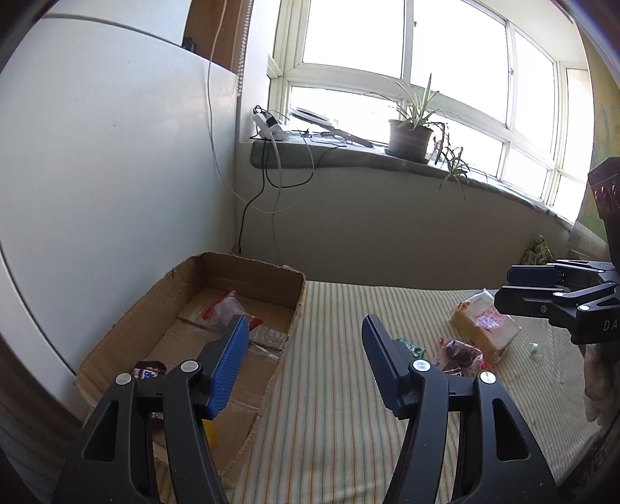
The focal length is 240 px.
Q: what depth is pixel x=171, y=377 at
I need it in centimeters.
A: approx. 6.6 cm
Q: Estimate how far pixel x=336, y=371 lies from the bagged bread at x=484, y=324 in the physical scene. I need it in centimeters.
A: approx. 23.6 cm
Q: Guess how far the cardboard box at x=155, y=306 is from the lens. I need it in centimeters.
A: approx. 24.6 cm
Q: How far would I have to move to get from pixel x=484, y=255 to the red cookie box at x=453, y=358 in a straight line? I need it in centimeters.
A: I don't see any red cookie box in this image.
